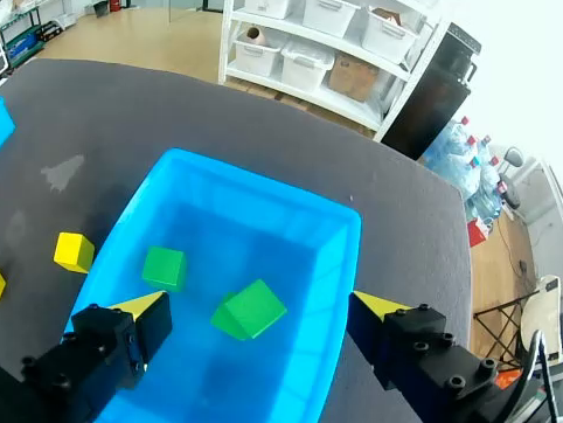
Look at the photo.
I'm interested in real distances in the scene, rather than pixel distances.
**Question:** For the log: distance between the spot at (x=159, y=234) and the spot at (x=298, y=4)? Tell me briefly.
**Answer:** Roughly 147.0 cm in a straight line.

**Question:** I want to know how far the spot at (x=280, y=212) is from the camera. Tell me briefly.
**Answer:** Roughly 20.6 cm.

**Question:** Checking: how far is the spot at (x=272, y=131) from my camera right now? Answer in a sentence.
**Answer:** It's roughly 32.0 cm from the lens.

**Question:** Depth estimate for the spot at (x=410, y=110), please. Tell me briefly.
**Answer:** About 122.5 cm.

